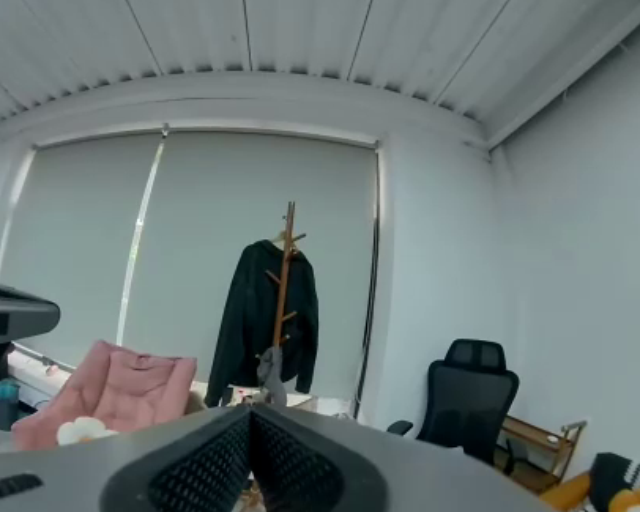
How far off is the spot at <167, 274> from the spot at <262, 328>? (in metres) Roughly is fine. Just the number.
0.99
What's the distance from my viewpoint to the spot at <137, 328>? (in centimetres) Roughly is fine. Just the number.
135
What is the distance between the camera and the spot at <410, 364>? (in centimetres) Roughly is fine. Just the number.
147
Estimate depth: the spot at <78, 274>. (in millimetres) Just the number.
1333
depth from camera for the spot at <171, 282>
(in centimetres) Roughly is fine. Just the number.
149
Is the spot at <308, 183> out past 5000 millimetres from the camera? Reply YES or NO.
NO
